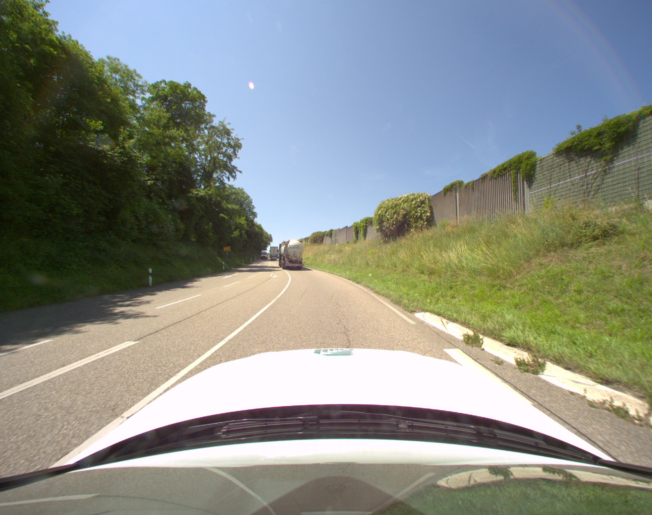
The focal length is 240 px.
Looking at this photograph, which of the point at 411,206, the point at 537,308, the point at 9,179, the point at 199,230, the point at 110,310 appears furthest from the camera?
the point at 199,230

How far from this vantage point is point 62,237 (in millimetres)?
12985

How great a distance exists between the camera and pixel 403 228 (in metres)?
21.4

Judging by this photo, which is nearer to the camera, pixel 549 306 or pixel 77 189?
pixel 549 306

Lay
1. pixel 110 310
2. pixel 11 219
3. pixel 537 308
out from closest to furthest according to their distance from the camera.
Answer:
1. pixel 537 308
2. pixel 110 310
3. pixel 11 219

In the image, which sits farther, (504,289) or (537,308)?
(504,289)

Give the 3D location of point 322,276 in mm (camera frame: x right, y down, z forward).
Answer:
(-641, 1634, 20115)

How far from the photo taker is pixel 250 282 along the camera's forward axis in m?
15.4

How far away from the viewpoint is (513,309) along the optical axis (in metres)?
5.19

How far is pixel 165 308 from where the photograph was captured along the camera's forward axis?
24.3 feet

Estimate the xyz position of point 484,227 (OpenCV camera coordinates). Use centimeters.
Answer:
(743, -138, 1182)

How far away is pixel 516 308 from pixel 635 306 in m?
1.86

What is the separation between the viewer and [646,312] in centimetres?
442

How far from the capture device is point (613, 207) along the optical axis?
26.5ft

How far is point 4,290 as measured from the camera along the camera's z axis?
8.33 m

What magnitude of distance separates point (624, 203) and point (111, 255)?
2288 centimetres

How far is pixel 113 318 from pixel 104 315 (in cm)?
49

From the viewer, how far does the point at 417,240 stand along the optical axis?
54.7 feet

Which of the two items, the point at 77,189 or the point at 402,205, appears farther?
the point at 402,205

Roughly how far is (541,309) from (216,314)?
7.78 m

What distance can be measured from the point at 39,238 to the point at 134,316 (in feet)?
33.4

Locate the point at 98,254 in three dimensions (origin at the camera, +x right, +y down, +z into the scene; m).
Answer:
(-12.64, -0.11, 13.29)

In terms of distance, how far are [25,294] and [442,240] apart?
18.2 m
